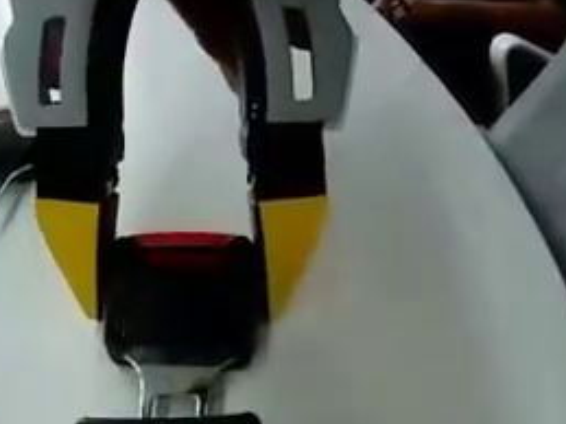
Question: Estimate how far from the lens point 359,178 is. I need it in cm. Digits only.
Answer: 23.1

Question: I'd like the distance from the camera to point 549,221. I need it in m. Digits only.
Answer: 0.237

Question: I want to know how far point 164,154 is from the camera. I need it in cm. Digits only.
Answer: 22.9

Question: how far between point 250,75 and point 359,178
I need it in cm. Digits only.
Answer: 10.7

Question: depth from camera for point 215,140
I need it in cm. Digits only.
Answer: 24.0

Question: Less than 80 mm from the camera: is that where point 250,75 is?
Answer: nope

